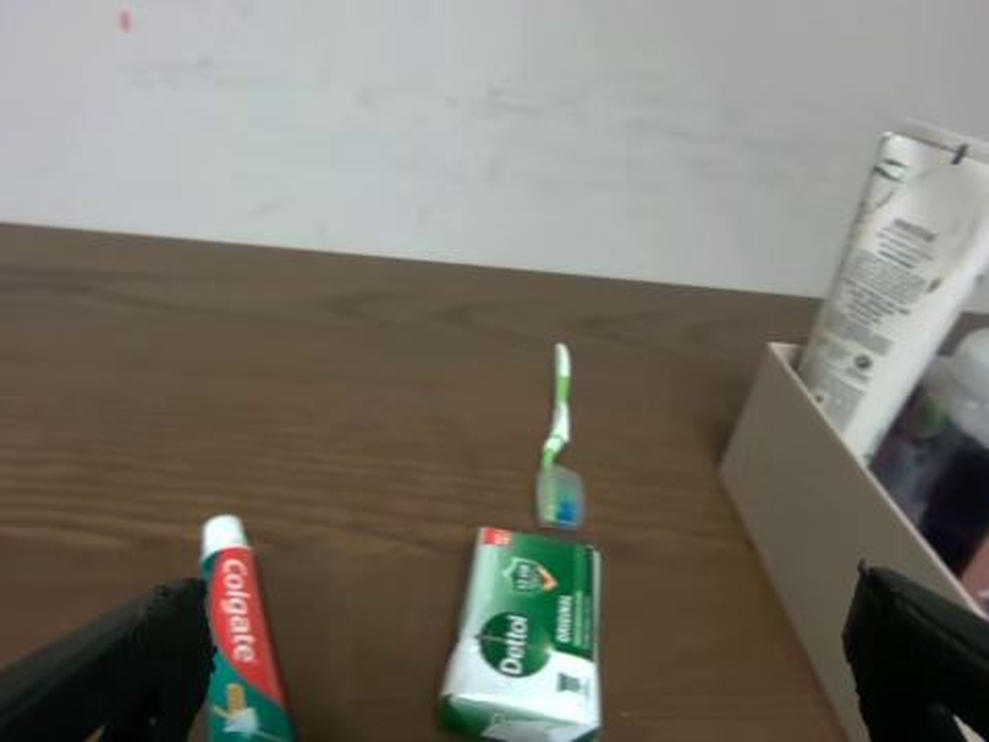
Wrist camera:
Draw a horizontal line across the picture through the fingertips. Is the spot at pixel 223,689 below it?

yes

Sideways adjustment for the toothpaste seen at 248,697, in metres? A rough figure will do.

0.09 m to the left

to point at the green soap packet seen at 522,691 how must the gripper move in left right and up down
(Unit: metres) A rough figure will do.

0.00 m to the right; 0.13 m down

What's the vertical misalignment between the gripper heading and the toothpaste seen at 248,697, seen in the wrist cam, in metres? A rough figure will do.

0.13 m down

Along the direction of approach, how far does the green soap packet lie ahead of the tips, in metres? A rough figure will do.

0.09 m

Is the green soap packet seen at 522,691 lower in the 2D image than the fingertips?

yes

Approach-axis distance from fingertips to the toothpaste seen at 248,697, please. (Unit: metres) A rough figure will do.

0.08 m

